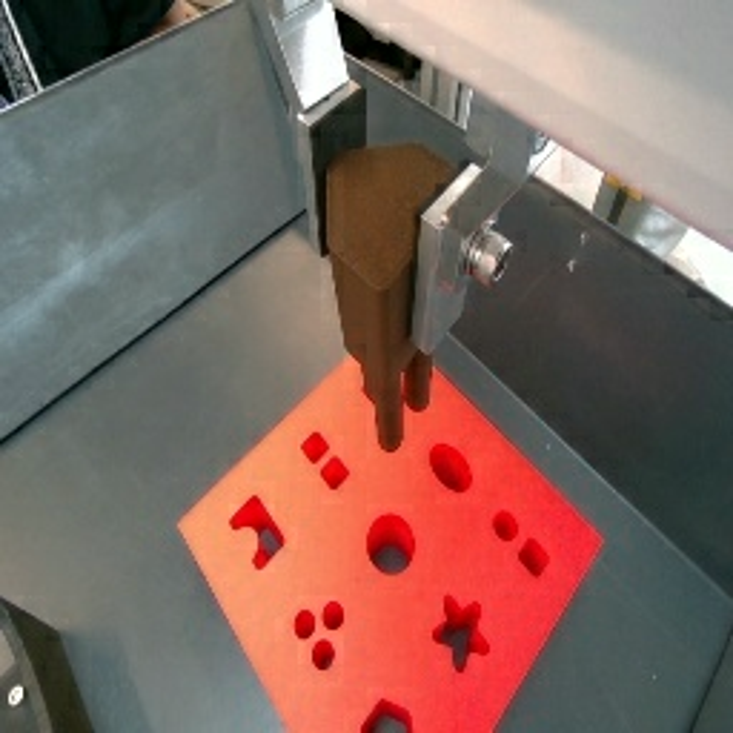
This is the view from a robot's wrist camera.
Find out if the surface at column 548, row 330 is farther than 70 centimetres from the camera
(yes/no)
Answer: no
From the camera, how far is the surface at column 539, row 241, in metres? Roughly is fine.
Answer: approximately 0.37 metres
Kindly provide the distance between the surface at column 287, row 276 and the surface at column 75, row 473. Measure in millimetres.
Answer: approximately 269 millimetres
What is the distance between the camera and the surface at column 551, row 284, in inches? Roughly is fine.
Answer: approximately 15 inches
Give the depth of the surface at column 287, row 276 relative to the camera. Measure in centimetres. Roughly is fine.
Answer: approximately 54 centimetres
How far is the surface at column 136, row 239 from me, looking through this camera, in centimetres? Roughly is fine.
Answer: approximately 50 centimetres
